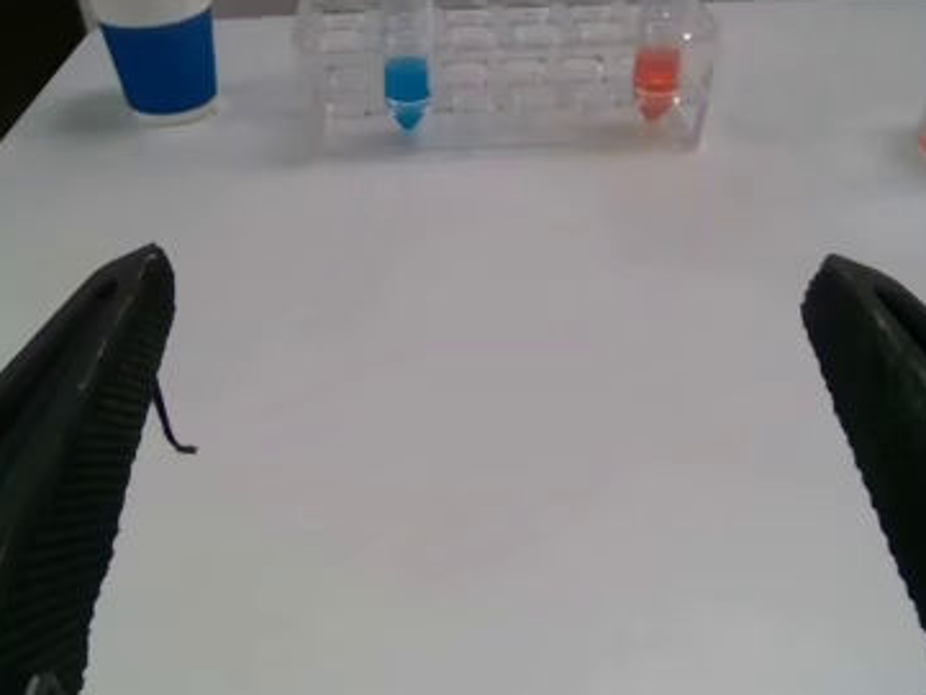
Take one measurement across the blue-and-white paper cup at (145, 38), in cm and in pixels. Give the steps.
True size ≈ 6.3 cm
Edge pixels: (106, 40), (211, 35)
Apparent size = sqrt((211 - 106)^2 + (40 - 35)^2) = 105 px
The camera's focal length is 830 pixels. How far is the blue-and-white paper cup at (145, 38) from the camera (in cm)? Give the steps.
Depth = focal length * true size / apparent size = 830 * 6.3 / 105 = 49.8 cm
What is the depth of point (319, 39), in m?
0.487
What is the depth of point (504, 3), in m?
0.499
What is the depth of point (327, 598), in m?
0.273
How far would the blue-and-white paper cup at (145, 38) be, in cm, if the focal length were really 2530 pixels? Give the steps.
Depth = focal length * true size / apparent size = 2530 * 6.3 / 105 = 151.8 cm
